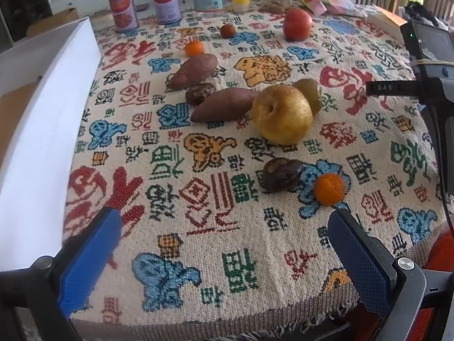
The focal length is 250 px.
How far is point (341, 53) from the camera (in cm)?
42.7
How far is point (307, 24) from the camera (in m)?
0.43
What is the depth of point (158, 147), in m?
0.29
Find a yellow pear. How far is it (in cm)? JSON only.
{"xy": [281, 114], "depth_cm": 24.7}
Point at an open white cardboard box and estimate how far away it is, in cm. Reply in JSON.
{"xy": [36, 121], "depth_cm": 20.8}
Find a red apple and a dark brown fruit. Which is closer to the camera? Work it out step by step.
Red apple: pixel (296, 23), depth ~ 43.0 cm
Dark brown fruit: pixel (280, 175), depth ~ 22.1 cm
Comparison: 22.1 < 43.0
Closer to the camera: dark brown fruit
